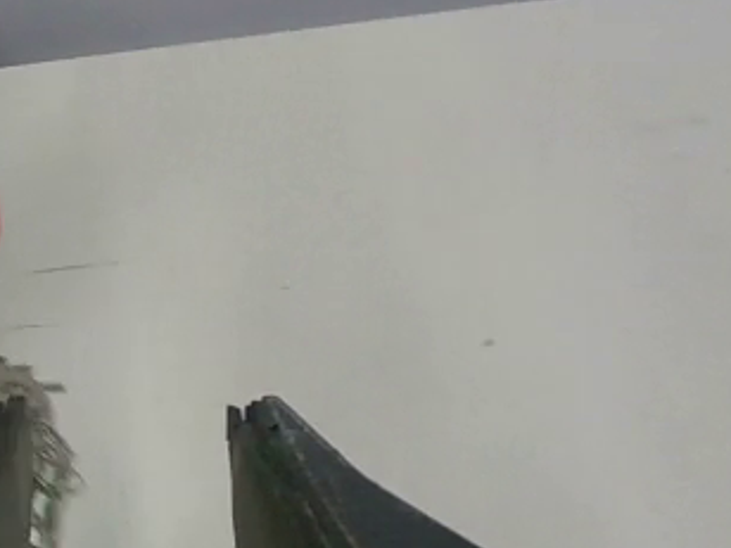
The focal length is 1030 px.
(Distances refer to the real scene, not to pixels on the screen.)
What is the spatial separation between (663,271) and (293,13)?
34.9 centimetres

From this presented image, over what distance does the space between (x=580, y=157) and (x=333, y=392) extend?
21.8 cm

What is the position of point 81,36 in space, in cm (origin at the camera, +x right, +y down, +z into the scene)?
(-21.2, -17.9, 74.8)

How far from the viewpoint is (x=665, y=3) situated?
72.5cm

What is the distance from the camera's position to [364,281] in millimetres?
543

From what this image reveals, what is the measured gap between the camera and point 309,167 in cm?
60.8

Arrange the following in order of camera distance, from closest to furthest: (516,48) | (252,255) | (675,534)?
(675,534)
(252,255)
(516,48)

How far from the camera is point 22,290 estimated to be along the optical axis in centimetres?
53.2

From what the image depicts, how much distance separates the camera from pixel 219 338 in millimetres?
513

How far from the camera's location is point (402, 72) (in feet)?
2.209

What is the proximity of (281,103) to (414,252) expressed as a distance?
0.153 meters

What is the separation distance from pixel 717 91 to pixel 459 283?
0.223 meters

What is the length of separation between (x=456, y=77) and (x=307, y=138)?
10.8cm

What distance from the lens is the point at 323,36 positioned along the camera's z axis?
2.308ft

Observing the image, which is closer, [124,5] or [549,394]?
[549,394]

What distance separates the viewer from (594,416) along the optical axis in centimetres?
48.8

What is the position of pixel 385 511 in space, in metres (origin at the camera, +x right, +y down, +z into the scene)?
(0.002, 0.023, 0.101)

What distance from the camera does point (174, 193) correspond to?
58.8cm

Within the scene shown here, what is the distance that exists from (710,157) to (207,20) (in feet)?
1.167

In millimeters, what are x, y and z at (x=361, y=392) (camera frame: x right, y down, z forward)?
(-4, 56, 493)

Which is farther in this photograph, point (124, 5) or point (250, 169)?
point (124, 5)

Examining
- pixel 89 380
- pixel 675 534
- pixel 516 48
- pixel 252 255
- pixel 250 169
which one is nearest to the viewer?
pixel 675 534
